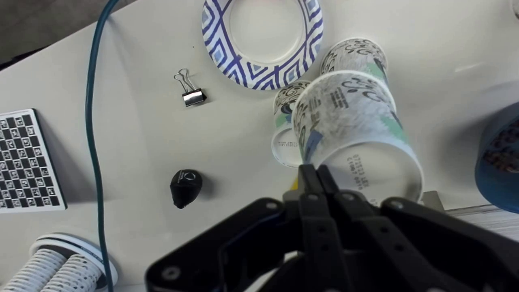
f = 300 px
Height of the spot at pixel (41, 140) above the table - 2.5 centimetres
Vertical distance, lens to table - 41.7 centimetres
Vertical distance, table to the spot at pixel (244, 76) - 3.1 centimetres
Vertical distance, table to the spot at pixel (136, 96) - 0.0 centimetres
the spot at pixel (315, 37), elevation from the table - 3.6 centimetres
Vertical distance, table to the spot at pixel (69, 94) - 0.0 centimetres
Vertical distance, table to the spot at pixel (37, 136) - 2.3 centimetres
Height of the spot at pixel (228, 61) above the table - 2.8 centimetres
